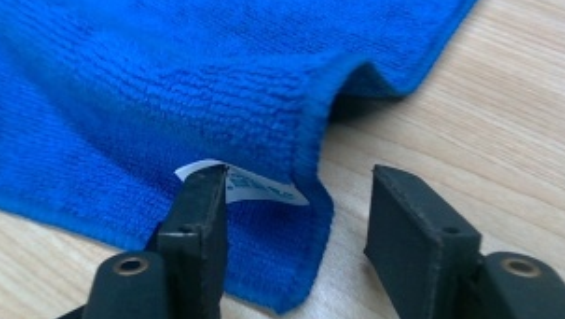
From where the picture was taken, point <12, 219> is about 12.2 centimetres away.
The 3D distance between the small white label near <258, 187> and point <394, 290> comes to 3.8 centimetres.
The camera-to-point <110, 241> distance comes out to 10.1 centimetres.
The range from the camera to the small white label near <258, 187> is 9.8 centimetres.
